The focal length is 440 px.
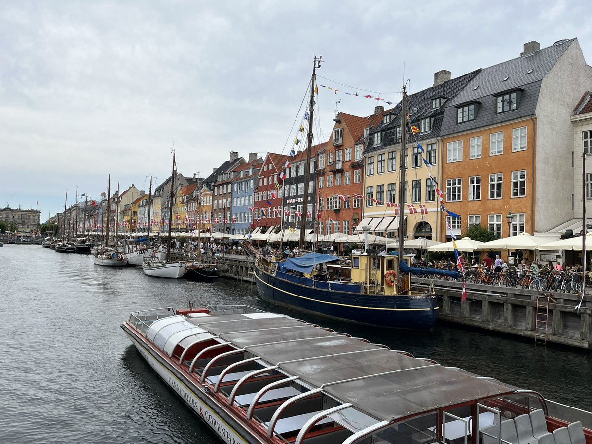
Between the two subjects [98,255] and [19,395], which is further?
[98,255]

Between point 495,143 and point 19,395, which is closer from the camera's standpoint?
point 19,395

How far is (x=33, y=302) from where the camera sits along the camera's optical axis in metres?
27.6

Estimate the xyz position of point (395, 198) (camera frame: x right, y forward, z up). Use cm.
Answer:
(940, 4203, 226)

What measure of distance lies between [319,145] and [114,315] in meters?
40.6

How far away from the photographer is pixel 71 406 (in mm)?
11758

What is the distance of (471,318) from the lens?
2217 cm

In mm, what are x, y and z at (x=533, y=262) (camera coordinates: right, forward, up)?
(14961, 28062, -2538)

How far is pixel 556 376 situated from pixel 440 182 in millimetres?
25567

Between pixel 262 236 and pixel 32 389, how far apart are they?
1362 inches

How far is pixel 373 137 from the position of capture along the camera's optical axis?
4706cm

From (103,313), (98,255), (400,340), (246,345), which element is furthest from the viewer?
(98,255)

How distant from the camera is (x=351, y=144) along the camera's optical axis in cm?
5075

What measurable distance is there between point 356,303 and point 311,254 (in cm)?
587

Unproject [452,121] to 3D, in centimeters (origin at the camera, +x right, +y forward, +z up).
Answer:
(1353, 3841, 871)

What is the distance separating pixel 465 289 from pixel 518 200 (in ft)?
42.9

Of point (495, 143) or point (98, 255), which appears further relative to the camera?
point (98, 255)

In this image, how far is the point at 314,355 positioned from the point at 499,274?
59.2 feet

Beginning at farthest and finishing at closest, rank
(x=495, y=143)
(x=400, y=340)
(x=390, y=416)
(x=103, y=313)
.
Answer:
(x=495, y=143)
(x=103, y=313)
(x=400, y=340)
(x=390, y=416)

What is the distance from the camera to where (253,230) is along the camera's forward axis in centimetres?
7031

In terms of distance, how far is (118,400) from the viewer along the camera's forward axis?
1218cm

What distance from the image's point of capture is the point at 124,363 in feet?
50.5

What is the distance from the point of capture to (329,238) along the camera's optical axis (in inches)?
1457
